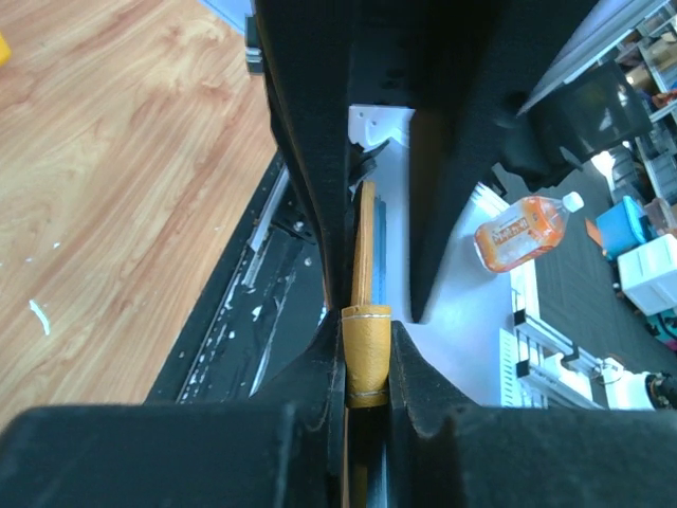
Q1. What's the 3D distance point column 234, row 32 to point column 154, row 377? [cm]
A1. 56.5 centimetres

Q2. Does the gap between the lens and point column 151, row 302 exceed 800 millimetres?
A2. no

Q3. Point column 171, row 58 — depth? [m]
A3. 0.642 metres

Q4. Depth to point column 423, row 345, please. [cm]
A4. 66.8 centimetres

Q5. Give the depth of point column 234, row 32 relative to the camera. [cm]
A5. 74.9 centimetres

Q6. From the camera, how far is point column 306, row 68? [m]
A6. 0.096 metres

